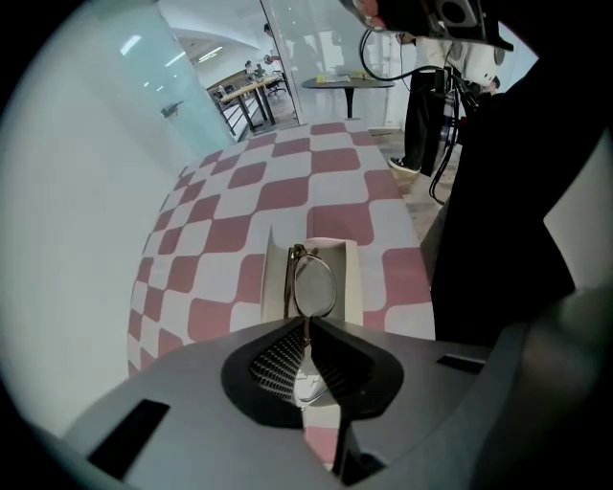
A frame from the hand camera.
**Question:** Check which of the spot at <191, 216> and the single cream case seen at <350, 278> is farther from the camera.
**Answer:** spot at <191, 216>

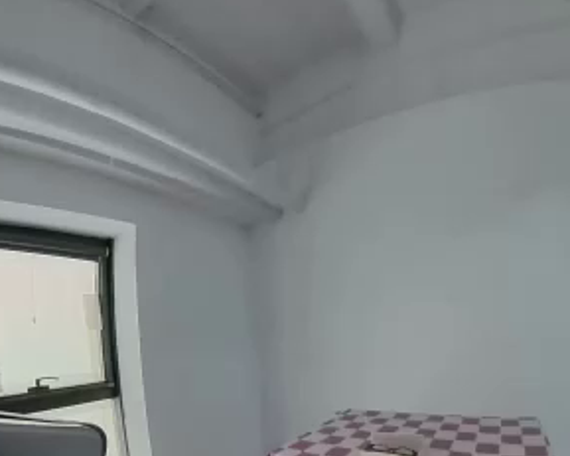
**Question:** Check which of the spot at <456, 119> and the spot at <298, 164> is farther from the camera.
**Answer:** spot at <298, 164>

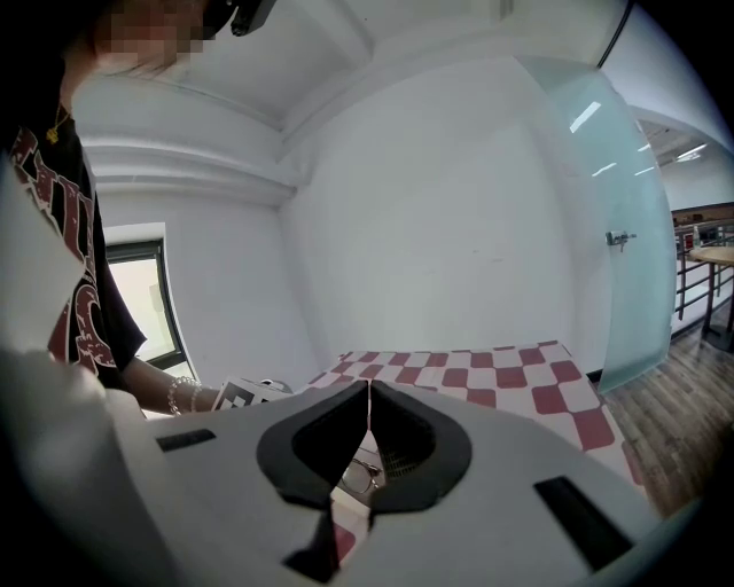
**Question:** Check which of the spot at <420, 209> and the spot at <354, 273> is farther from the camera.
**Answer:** spot at <354, 273>

